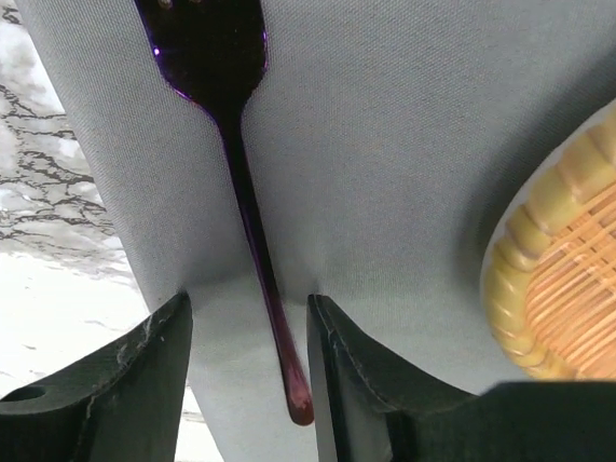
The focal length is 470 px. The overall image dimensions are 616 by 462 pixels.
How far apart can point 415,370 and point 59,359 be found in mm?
181

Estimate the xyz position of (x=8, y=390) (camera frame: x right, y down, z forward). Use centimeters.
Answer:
(-15.5, 8.2, 22.7)

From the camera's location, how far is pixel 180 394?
131 mm

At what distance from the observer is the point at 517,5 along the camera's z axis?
0.304 ft

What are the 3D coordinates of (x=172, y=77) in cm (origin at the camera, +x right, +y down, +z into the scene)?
(-3.1, -3.5, 10.6)

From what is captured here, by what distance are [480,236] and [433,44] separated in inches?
2.25

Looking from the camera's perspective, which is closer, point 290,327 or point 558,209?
point 558,209

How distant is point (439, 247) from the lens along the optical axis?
0.139m

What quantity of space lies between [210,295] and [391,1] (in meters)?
0.107

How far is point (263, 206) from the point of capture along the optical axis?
13.2 centimetres

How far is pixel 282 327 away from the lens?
163 mm

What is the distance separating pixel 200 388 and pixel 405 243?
118mm

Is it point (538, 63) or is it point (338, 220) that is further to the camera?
point (338, 220)

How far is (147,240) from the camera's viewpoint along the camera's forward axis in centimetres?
14.9

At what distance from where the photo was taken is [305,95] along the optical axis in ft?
0.360

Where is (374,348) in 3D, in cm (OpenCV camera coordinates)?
(1.4, 2.5, 9.9)

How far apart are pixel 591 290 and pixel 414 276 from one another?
46 mm

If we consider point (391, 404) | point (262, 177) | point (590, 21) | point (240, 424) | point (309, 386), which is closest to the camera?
point (391, 404)

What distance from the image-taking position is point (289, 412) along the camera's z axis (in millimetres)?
201

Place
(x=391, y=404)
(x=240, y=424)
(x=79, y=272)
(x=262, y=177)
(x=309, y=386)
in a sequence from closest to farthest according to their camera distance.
(x=391, y=404) < (x=262, y=177) < (x=79, y=272) < (x=309, y=386) < (x=240, y=424)

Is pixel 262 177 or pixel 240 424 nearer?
pixel 262 177

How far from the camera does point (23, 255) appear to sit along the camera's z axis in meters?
0.158

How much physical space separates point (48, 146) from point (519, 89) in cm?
12.1
